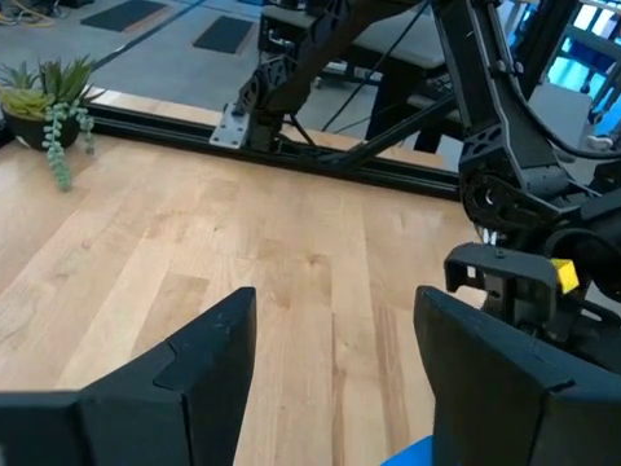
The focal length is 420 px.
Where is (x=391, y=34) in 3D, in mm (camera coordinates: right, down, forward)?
(186, -459, 972)

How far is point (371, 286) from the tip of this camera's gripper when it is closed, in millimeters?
406

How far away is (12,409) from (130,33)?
4.538 m

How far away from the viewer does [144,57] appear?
338.1 cm

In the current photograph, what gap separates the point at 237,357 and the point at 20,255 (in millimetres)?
463

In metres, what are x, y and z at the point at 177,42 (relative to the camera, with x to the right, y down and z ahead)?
(-1.243, -1.784, 3.886)

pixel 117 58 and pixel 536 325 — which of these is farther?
pixel 117 58

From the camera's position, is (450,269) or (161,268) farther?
(161,268)

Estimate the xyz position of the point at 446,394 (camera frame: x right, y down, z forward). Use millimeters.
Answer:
(29, 34, 88)

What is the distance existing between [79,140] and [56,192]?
0.145 m

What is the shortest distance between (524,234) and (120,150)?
58.0cm

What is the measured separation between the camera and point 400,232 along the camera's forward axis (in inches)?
24.21

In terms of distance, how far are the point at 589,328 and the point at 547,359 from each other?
0.232 m

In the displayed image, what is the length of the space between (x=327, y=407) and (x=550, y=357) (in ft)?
1.088

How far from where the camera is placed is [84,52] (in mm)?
3234

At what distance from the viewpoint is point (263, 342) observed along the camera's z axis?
1.349 ft

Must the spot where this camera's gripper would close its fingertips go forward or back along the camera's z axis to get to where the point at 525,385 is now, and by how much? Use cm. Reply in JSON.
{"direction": "back", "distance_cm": 4.7}

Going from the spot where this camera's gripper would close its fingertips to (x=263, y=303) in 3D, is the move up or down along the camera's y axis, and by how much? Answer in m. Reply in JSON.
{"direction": "down", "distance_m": 0.056}

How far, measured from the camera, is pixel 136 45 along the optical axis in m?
3.569

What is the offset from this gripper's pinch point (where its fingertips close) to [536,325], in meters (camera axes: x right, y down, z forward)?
(0.112, 0.029, 0.113)

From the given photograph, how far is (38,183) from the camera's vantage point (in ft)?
1.776

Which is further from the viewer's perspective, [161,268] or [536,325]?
[161,268]

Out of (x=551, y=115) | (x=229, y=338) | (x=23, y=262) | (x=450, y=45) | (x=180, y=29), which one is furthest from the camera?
(x=180, y=29)

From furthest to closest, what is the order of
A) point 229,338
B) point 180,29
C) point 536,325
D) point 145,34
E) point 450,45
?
1. point 180,29
2. point 145,34
3. point 450,45
4. point 536,325
5. point 229,338

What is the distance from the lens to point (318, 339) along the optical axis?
0.428m

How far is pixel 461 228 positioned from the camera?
65.4cm

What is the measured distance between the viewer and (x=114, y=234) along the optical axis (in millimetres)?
492
